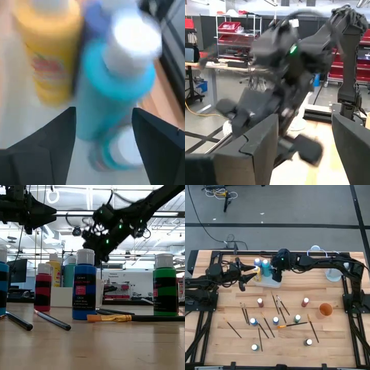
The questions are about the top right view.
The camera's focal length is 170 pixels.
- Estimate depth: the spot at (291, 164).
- 44.2cm or so.
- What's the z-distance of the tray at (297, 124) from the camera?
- About 63.4cm.
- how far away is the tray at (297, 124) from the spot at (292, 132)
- Roughly 5.3cm in a straight line.
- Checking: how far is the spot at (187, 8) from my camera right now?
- Around 489.6cm.
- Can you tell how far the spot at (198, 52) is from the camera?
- 243.1cm or so.
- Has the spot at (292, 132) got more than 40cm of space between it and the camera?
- yes
